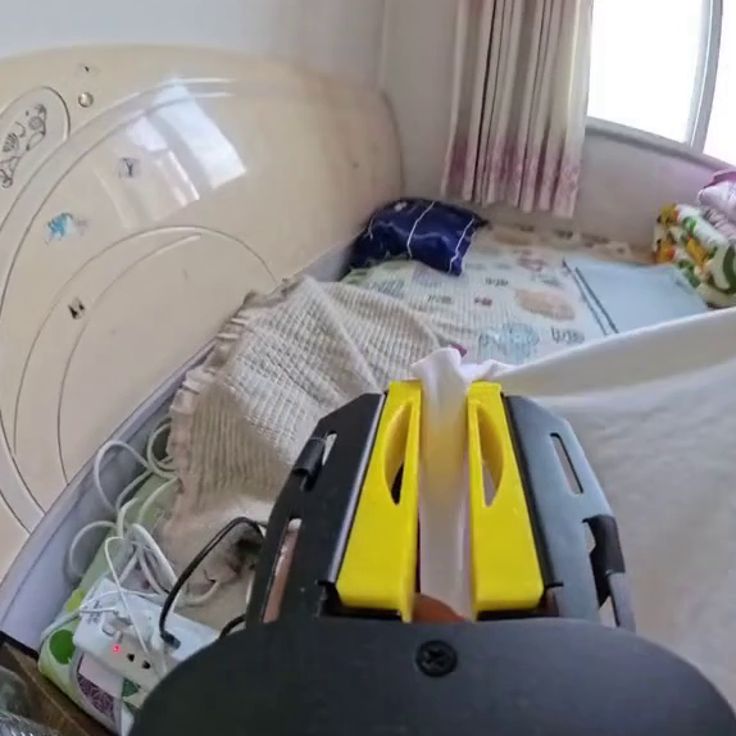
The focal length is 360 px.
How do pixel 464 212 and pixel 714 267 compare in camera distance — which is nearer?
pixel 714 267

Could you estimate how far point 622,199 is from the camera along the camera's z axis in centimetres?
145.9

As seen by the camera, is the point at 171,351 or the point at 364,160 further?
the point at 364,160

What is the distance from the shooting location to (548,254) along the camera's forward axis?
137.2 cm

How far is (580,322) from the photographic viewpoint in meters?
0.873

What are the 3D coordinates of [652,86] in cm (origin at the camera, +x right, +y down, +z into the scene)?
(144.6, -159.5, 118.5)

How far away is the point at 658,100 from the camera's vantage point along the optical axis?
3.987 ft

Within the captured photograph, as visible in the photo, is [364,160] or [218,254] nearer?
[218,254]

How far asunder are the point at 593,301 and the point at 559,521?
1167mm

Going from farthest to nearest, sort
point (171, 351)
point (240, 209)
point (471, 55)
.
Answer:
point (471, 55)
point (240, 209)
point (171, 351)

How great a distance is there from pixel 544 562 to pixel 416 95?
2122mm

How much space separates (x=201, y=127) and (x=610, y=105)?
1.968 m

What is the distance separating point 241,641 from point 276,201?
994 mm

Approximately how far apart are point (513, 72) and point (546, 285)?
1.191 m

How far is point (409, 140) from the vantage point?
173.2cm

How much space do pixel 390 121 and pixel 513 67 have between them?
0.675m

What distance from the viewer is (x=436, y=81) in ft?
4.927

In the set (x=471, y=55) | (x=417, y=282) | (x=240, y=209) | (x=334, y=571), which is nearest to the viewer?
(x=334, y=571)

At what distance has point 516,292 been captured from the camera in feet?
3.380

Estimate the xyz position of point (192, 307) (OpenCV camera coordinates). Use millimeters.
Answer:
(-346, -117, 670)

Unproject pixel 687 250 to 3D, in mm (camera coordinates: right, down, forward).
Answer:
(1358, -536, 1103)

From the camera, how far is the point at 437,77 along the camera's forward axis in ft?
4.878

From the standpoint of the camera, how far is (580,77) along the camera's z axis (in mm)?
1199
